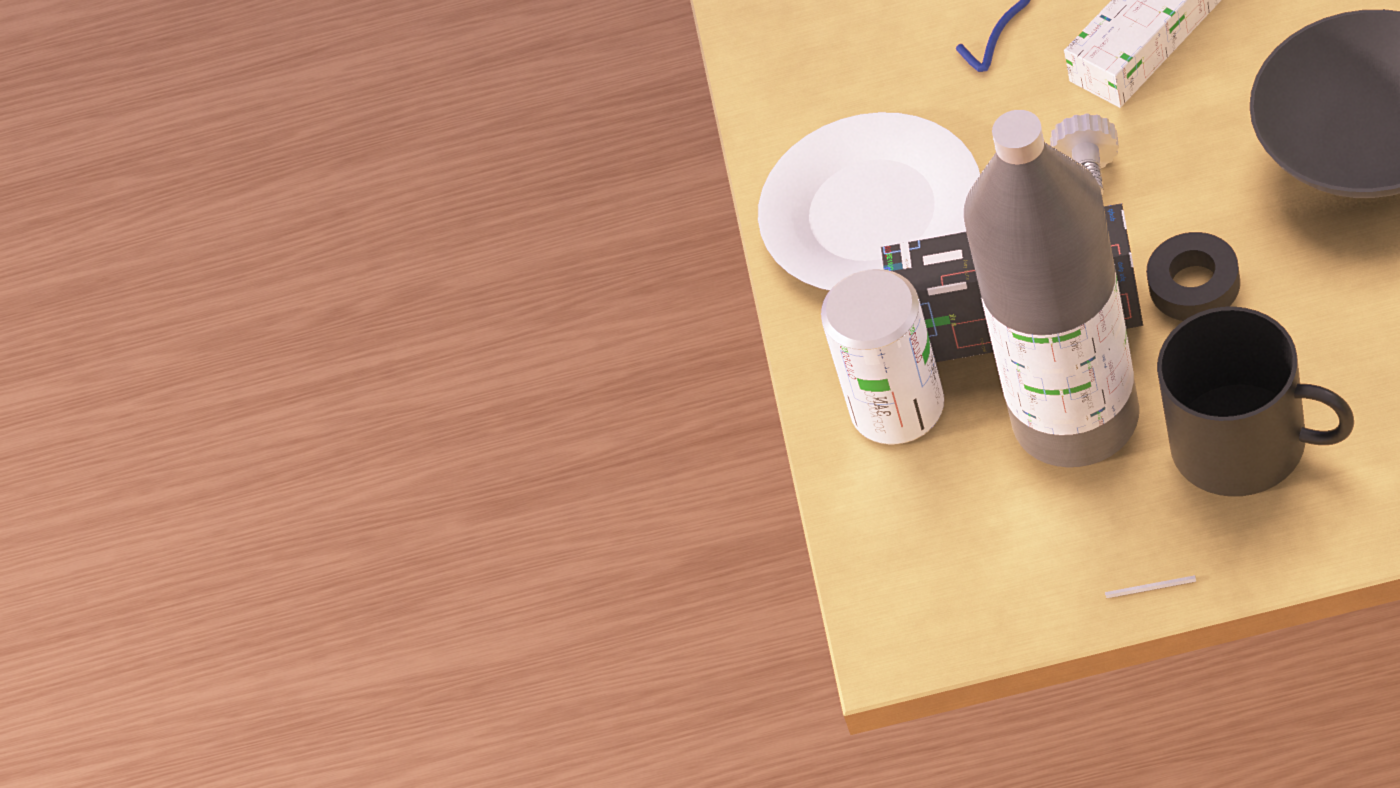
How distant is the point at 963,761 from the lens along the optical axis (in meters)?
3.108

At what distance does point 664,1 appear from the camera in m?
3.734

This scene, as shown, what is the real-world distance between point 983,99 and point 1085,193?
15.59 inches

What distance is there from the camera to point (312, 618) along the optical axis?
11.005ft

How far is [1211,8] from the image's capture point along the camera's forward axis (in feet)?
8.048

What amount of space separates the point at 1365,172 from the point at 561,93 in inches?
58.93

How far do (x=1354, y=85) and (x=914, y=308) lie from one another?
404 millimetres

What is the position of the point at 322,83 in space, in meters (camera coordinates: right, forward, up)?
(-0.428, 3.771, 0.352)

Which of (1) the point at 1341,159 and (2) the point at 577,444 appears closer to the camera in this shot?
(1) the point at 1341,159

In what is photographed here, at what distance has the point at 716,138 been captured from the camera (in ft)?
11.824

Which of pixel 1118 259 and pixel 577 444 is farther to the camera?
pixel 577 444

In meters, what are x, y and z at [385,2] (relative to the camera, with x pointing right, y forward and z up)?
(-0.362, 3.823, 0.450)

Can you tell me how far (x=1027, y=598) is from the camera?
2.202 meters

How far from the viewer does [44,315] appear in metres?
3.659

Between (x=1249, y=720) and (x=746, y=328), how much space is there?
2.298ft

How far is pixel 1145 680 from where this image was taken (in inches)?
122.72

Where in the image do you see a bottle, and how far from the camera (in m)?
(1051, 298), 2.097 m

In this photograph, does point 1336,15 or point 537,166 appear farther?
point 537,166
